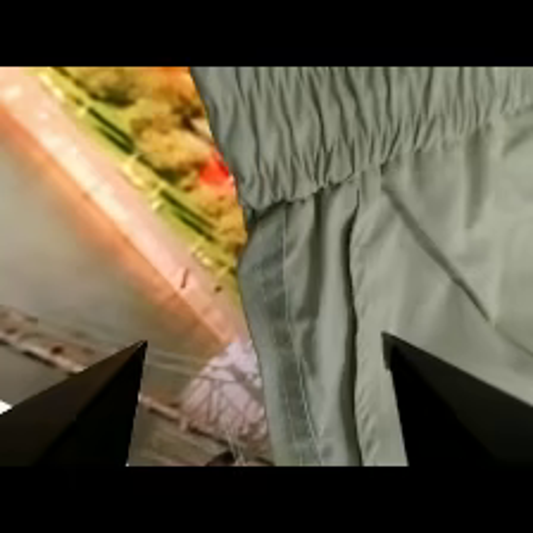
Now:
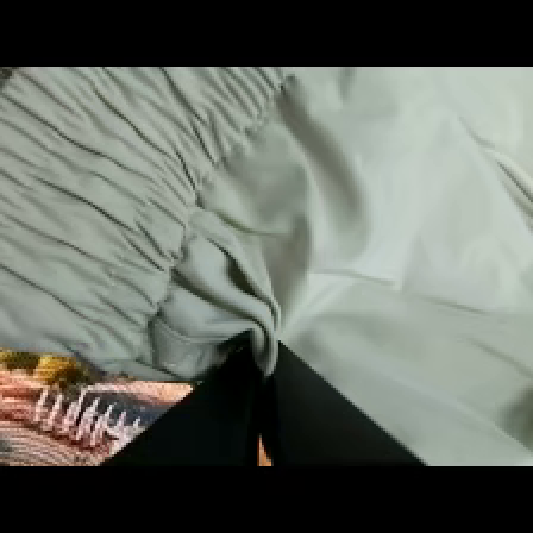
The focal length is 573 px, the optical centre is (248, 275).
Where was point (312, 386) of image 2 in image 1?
on the gripper
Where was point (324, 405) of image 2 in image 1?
on the gripper
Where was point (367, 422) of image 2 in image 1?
on the gripper
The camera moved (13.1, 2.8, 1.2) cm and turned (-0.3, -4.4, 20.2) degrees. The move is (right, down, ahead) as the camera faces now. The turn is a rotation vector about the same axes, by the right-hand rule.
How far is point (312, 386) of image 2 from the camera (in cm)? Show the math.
In image 1: it moves with the camera, so can't triangulate
Estimated depth: about 13.9 cm
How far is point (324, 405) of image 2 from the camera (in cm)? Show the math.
In image 1: it moves with the camera, so can't triangulate
Estimated depth: about 13.2 cm
